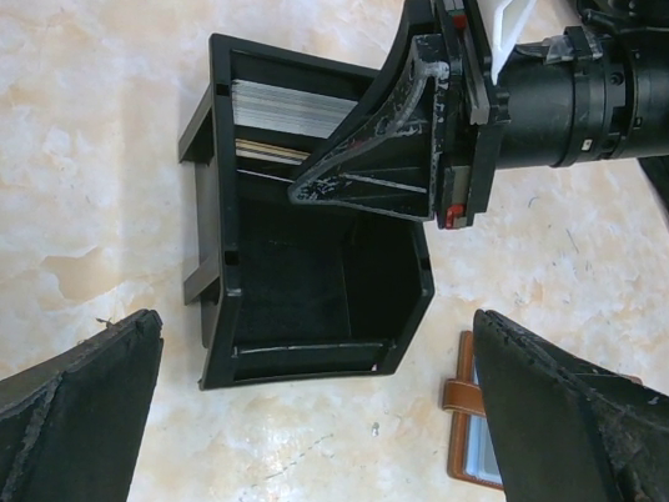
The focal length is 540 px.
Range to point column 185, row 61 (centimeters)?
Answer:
36 cm.
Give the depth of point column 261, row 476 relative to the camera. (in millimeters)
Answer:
303 mm.
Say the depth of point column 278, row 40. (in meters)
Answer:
0.40 m.
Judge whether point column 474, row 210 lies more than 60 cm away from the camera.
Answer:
No.
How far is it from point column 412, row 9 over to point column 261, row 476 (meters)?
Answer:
0.25 m.
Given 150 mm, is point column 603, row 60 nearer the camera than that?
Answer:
No.
